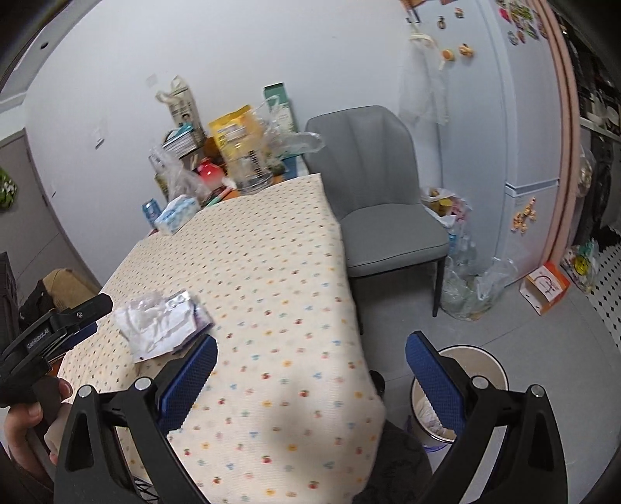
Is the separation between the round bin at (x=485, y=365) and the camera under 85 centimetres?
yes

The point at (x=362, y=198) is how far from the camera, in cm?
104 centimetres

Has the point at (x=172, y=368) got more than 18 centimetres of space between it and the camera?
no

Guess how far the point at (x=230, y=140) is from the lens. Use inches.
24 inches

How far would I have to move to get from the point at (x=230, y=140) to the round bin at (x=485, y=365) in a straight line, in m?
0.92 metres

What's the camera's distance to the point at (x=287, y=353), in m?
0.24 metres

